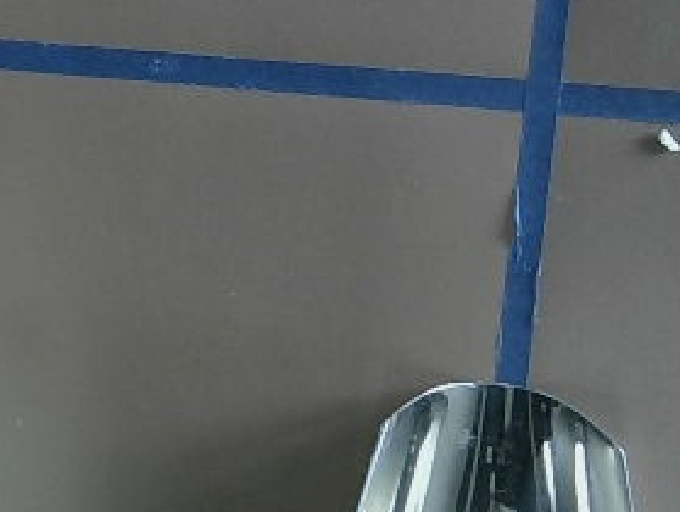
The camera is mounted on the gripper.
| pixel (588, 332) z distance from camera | 34.7 cm. |
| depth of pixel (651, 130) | 34.7 cm. |
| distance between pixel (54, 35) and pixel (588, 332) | 19.5 cm. |
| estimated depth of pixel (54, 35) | 36.6 cm. |
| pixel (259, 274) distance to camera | 35.8 cm. |
